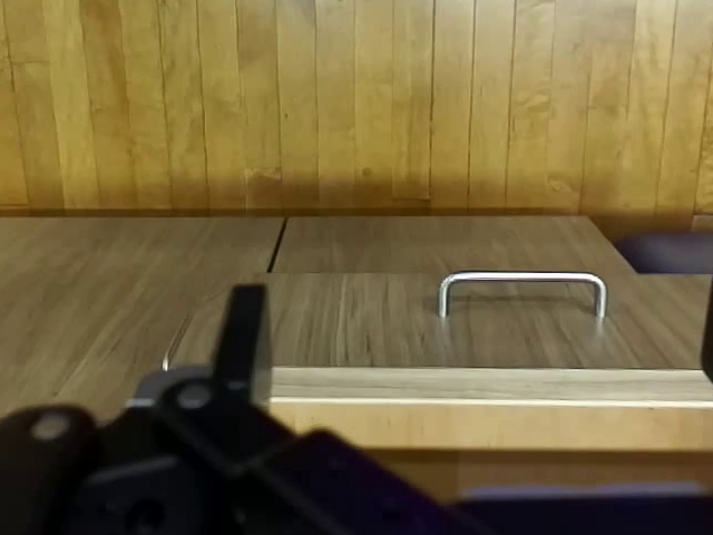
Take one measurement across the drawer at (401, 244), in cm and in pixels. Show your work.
True size ~ 43.0 cm
Edge pixels: (281, 244), (613, 246)
Apparent size = sqrt((613 - 281)**2 + (246 - 244)**2) = 332 px
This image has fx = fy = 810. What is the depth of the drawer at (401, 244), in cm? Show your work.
Depth = focal length * true size / apparent size = 810 * 43.0 / 332 = 104.9 cm
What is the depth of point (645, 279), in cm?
58.9
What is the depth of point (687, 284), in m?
0.575
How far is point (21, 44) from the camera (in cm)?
122.5
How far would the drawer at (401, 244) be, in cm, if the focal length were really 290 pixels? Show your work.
Depth = focal length * true size / apparent size = 290 * 43.0 / 332 = 37.6 cm
